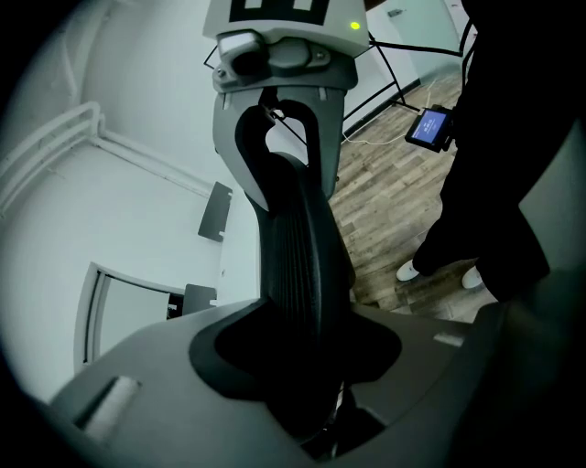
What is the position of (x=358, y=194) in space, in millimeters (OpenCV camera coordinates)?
(648, -364, 1268)

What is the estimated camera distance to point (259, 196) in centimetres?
11.8

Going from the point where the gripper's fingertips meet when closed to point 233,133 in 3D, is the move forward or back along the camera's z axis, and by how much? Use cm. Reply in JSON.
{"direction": "back", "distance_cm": 2.0}

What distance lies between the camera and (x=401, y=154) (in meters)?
1.027

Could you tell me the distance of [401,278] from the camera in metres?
0.756

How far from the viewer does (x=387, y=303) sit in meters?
0.802

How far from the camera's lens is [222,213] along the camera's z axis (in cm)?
141.8

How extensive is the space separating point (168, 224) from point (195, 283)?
60.3cm

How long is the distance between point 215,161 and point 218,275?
52.96 inches

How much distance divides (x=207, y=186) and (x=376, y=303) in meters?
2.103

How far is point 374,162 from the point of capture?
1231mm

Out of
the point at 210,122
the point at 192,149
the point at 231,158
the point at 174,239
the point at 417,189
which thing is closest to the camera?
the point at 231,158

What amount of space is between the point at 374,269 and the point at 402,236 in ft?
1.068

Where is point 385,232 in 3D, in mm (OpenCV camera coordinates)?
(738, 14, 976)

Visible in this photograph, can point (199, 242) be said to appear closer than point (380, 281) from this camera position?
No

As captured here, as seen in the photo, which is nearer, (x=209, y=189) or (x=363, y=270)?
(x=363, y=270)

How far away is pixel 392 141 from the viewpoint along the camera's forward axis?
1122 millimetres

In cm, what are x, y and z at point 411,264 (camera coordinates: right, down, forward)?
(77.1, 22.0, 72.3)

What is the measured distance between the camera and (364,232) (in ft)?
3.634

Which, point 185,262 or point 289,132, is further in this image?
point 289,132

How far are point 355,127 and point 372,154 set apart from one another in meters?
0.556

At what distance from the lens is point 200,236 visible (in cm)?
120.3

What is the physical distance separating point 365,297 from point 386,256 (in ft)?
1.162

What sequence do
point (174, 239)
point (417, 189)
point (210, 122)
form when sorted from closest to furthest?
point (417, 189), point (174, 239), point (210, 122)

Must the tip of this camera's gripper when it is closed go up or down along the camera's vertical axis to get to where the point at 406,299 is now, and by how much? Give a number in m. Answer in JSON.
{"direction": "down", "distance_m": 0.413}

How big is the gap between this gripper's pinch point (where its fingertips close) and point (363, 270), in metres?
1.098

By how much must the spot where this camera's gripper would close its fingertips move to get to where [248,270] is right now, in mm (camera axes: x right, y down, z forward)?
(-261, 172, 647)
